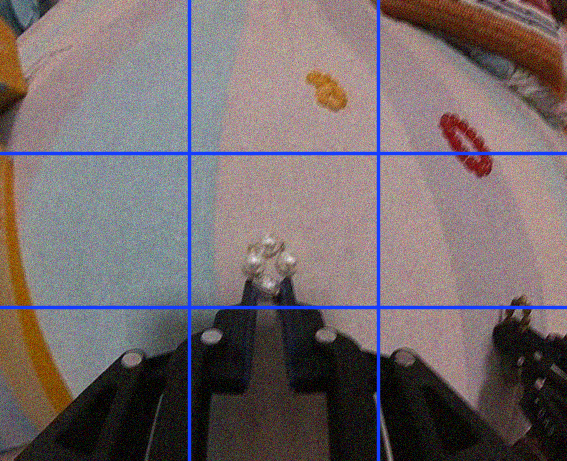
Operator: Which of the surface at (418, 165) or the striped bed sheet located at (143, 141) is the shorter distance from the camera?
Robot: The striped bed sheet located at (143, 141).
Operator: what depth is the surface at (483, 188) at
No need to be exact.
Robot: ~19 centimeters.
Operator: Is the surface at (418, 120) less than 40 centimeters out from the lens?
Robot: Yes.
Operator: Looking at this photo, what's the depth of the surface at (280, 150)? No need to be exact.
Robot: ~16 centimeters.
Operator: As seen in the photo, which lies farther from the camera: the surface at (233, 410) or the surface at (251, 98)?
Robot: The surface at (251, 98).
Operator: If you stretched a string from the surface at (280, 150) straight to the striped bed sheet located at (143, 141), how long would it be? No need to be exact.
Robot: ~10 centimeters.
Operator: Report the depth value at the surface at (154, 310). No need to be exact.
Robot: ~11 centimeters.
